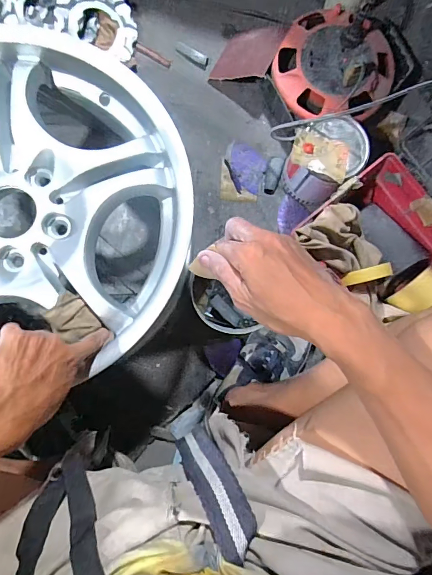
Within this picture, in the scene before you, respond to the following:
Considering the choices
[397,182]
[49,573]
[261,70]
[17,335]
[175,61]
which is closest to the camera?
[49,573]

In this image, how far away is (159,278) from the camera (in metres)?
0.49

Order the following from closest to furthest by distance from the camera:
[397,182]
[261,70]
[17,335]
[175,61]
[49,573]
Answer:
[49,573] < [17,335] < [397,182] < [261,70] < [175,61]

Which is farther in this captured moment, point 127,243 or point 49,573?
point 127,243

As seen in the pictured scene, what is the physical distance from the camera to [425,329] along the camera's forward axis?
347 mm

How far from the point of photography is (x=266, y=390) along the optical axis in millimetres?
541

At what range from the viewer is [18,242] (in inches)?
19.81

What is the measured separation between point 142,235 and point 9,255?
237 mm

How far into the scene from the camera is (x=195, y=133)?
69.4 cm

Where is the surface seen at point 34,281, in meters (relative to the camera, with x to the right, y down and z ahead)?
(-0.223, -0.008, 0.473)

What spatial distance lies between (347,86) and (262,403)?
0.51 metres

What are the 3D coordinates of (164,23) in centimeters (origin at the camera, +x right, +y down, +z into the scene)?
(-9.6, -48.6, 70.7)

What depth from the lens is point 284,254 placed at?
33.6 cm

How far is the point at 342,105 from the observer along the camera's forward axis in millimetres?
602

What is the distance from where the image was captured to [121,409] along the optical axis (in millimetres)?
669

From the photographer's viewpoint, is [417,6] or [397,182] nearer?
[397,182]

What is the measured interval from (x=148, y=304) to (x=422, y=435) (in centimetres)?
31.5

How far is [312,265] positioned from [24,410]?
27.9 centimetres

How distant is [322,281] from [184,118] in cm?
49.6

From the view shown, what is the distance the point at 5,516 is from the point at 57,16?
0.74m

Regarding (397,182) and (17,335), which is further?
(397,182)

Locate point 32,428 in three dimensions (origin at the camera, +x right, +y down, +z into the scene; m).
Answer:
(-0.162, 0.125, 0.340)

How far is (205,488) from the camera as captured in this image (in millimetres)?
349
